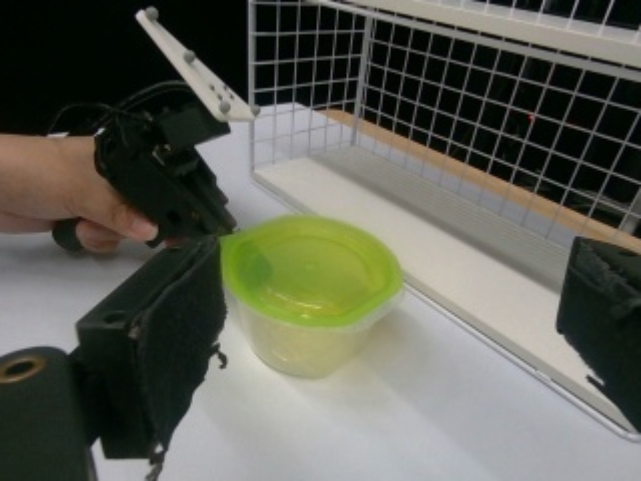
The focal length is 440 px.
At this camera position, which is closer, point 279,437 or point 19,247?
point 279,437

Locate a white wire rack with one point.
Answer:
(525,99)

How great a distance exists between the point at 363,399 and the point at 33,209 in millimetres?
248

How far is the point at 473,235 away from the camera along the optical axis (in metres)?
0.40

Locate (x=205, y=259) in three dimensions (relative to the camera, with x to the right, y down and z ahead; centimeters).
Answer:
(-2.3, 0.4, 8.9)

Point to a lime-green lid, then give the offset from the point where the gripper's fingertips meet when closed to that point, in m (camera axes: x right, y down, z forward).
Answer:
(311, 271), offset (-0.021, 0.014, 0.175)

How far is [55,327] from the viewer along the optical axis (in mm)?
284

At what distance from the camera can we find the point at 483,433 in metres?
0.24

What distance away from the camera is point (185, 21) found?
2.171ft

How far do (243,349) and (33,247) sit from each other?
0.20 m

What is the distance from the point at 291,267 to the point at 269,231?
30mm

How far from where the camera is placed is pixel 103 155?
0.881 feet

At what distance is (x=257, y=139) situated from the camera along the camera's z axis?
585 mm

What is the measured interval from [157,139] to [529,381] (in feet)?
0.94

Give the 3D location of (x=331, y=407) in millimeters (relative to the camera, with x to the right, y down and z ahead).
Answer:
(7, 96, 249)

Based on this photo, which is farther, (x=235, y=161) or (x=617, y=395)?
(x=235, y=161)

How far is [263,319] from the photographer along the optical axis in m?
0.24

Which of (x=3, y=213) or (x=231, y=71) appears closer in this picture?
(x=3, y=213)

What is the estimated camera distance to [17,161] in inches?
11.28
